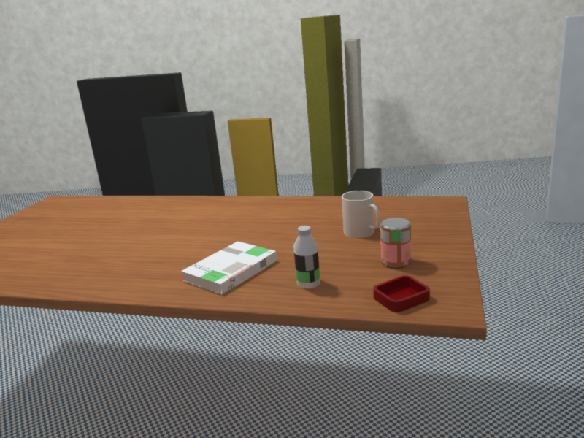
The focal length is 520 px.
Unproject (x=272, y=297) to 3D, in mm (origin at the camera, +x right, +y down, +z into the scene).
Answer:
(-45, 183, 1202)

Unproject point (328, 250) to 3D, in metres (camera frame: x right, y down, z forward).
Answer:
(0.101, 0.085, 1.420)

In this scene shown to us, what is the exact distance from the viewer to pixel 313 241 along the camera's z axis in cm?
120.3

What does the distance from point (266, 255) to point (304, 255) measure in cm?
18.2

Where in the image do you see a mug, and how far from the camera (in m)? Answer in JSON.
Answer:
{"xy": [359, 214], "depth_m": 1.452}

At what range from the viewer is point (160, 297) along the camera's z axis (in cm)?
124.9

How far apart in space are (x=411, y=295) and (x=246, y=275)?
40.7cm

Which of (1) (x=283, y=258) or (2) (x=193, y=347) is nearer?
(1) (x=283, y=258)

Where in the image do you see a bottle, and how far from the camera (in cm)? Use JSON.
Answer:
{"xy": [306, 259], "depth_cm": 120.0}

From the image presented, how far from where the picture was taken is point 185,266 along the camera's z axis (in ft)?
4.602

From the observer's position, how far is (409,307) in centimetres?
110.6

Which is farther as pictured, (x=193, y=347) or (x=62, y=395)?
(x=193, y=347)

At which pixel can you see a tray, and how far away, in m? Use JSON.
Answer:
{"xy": [401, 293], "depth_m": 1.161}

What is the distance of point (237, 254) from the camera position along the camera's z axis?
1.376 m

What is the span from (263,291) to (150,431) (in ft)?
3.213

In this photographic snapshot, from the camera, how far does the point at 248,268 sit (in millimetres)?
1295

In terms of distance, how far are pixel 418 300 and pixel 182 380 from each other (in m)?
1.337

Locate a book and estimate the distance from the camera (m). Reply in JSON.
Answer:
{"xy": [229, 267], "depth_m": 1.305}

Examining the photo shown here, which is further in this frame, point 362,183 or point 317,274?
point 362,183

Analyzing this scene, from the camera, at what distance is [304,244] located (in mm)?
1193

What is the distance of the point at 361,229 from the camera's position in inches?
57.82
